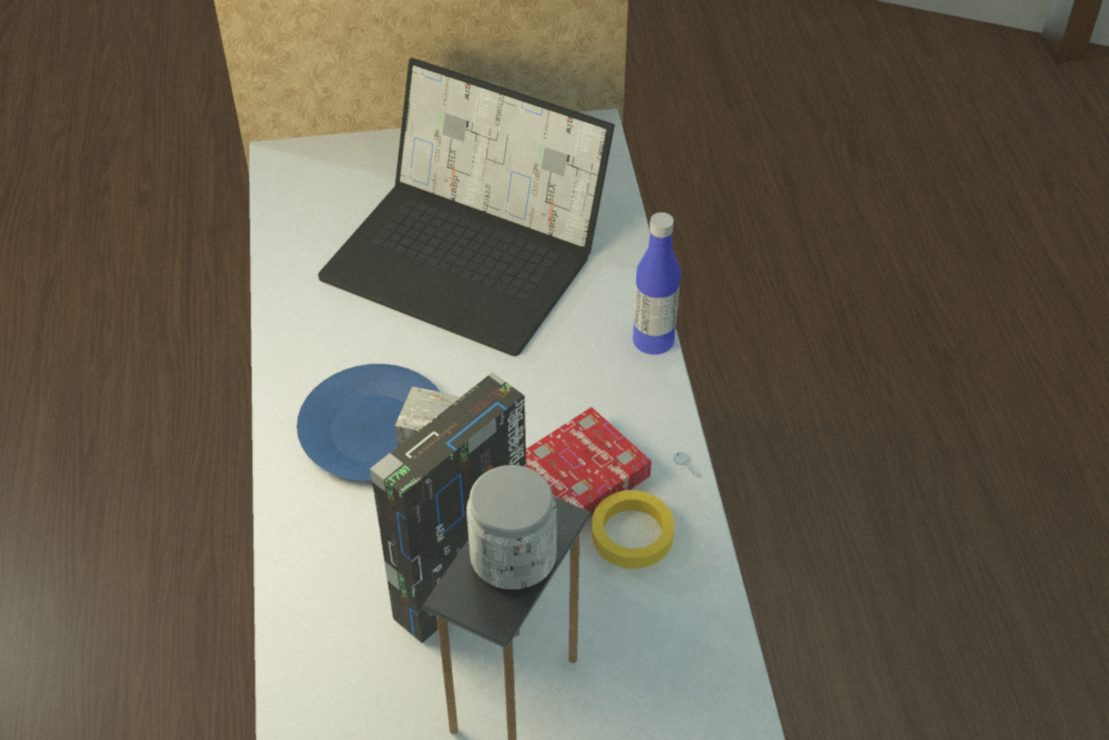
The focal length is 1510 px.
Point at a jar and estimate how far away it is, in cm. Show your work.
Location: (512, 527)
Endpoints: (511, 465), (511, 588)
Size in pixels = 588 - 465 = 123 px
Physical size ≈ 12.6 cm
Depth = focal length * physical size / size in pixels = 1510 * 12.6 / 123 = 154.7 cm
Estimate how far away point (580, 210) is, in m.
2.228
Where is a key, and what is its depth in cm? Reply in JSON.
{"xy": [684, 461], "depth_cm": 200.5}
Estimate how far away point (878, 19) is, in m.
3.935
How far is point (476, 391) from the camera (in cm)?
169.3
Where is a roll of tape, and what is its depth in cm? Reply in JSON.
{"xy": [628, 554], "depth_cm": 188.2}
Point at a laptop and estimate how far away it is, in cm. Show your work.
Location: (479, 210)
Endpoints: (430, 324), (520, 93)
Size in pixels = sqrt((520 - 430)^2 + (324 - 93)^2) = 248 px
Physical size ≈ 36.2 cm
Depth = focal length * physical size / size in pixels = 1510 * 36.2 / 248 = 220.4 cm
